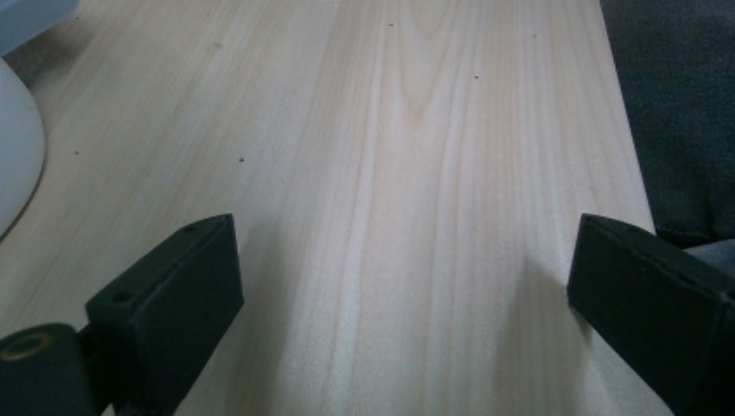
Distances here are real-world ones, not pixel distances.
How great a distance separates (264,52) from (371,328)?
109 mm

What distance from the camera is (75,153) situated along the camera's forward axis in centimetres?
12.0

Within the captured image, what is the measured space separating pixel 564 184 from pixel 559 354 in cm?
5.1

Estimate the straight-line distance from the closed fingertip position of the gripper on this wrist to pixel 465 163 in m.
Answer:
0.031

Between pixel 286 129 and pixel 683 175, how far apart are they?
259 millimetres

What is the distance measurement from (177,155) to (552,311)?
0.394ft

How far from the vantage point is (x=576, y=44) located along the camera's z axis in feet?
0.480

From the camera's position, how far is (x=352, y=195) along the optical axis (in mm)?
114

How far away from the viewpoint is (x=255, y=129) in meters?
0.126

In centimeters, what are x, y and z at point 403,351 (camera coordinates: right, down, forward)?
(0.9, 3.6, 9.4)

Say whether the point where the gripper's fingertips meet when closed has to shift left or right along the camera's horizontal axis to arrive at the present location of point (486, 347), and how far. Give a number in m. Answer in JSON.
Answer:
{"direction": "right", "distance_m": 0.020}

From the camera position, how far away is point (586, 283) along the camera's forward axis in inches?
3.28

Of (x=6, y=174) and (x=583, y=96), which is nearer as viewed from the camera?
(x=6, y=174)

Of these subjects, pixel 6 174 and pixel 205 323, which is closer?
pixel 205 323

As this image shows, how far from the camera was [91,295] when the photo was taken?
9.8 centimetres

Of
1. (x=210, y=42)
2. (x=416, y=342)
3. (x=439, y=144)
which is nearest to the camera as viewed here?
(x=416, y=342)

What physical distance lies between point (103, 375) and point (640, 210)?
0.446ft

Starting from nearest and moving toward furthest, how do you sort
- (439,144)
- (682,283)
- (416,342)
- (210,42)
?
(682,283)
(416,342)
(439,144)
(210,42)

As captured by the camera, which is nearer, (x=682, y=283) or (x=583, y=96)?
(x=682, y=283)

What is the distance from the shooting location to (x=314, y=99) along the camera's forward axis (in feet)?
0.432

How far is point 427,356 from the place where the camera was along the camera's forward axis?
0.093 m

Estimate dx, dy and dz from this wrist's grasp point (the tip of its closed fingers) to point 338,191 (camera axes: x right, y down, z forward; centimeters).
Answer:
(-1.8, -1.3, 0.1)

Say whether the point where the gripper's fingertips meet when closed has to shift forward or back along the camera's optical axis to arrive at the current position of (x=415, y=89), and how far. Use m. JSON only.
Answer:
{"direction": "forward", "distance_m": 0.021}

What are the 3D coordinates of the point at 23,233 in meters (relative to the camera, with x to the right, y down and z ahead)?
(-0.099, 0.007, 0.107)

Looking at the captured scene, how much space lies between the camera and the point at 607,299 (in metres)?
0.077

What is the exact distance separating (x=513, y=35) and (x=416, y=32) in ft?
0.126

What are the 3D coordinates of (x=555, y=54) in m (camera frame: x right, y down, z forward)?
(0.072, -0.059, 0.144)
